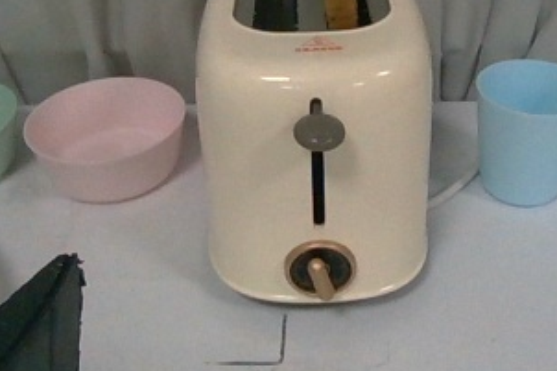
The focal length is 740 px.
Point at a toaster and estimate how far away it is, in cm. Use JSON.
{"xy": [314, 113], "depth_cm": 34.6}
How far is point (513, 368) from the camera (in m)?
0.393
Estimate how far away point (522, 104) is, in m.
0.525
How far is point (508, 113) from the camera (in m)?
0.463
